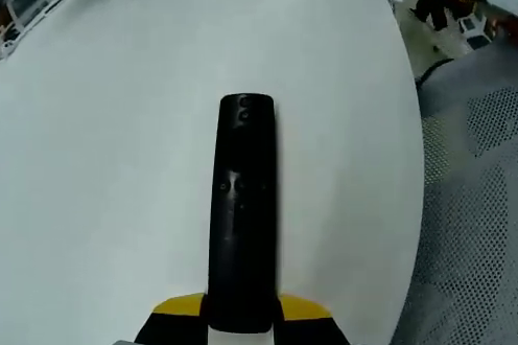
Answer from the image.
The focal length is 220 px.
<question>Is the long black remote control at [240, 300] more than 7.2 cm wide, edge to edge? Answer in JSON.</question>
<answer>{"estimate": false}</answer>
